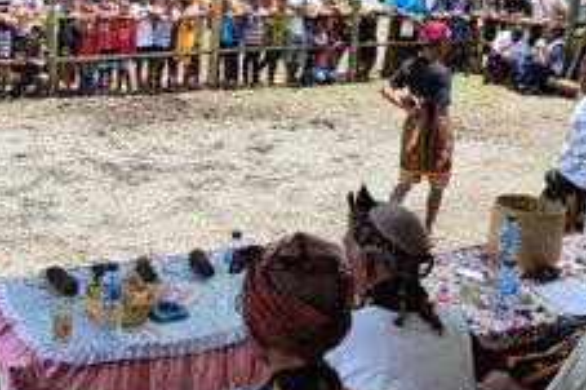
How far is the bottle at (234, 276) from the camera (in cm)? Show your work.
Endpoints: (237, 228), (235, 312)
Actual span ≈ 36.9 cm
Span in the image = √((237 − 235)² + (312 − 228)²) = 84 px
Focal length ≈ 1030 px
Depth = focal length × actual span ÷ span in the image = 1030 × 36.9 ÷ 84 = 452.5 cm
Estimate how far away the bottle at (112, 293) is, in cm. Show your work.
Endpoints: (111, 266), (111, 330)
Actual span ≈ 25.7 cm
Span in the image = 330 − 266 = 64 px
Depth = focal length × actual span ÷ span in the image = 1030 × 25.7 ÷ 64 = 413.6 cm
